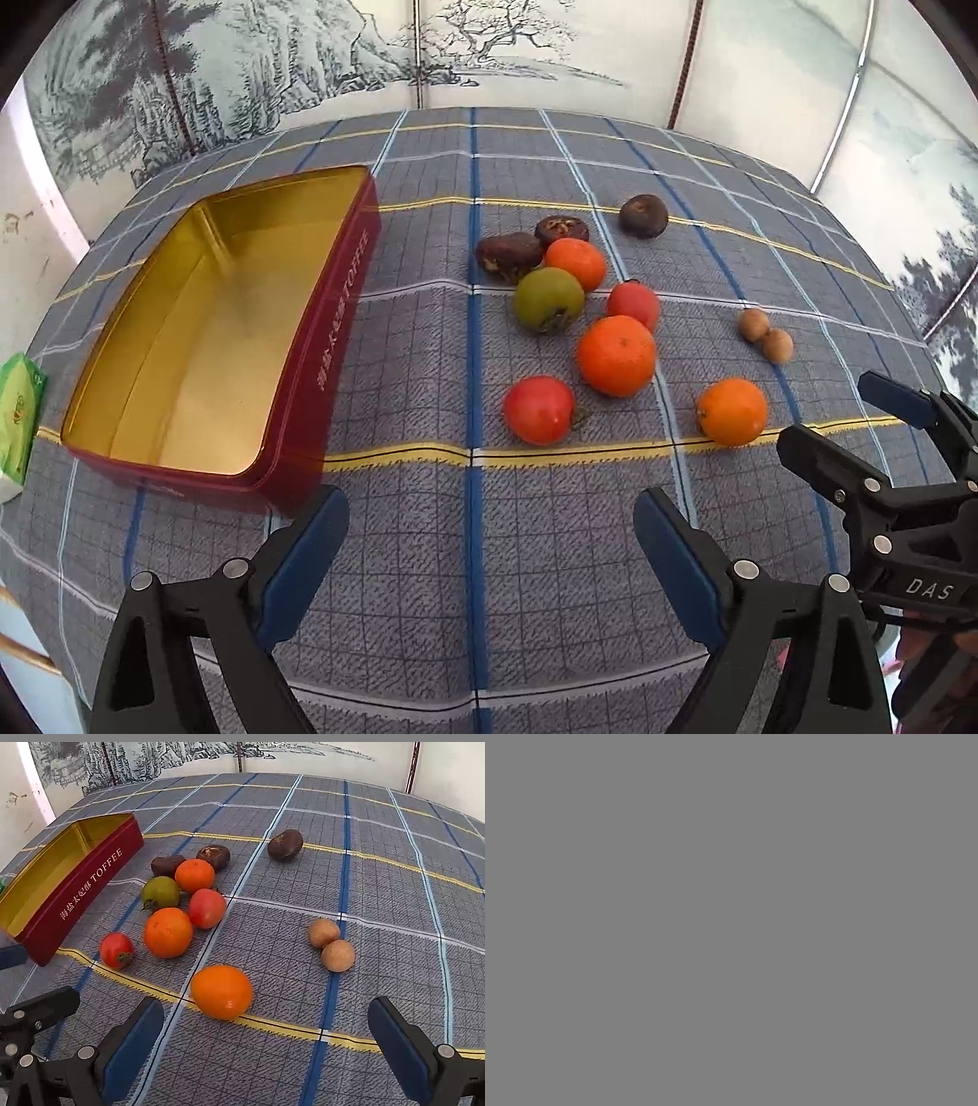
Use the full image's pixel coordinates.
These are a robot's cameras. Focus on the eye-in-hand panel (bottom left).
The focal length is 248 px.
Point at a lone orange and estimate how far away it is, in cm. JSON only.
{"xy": [221, 991], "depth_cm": 14.4}
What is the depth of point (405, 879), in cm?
24.9
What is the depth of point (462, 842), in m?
0.318
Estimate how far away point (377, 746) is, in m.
0.468
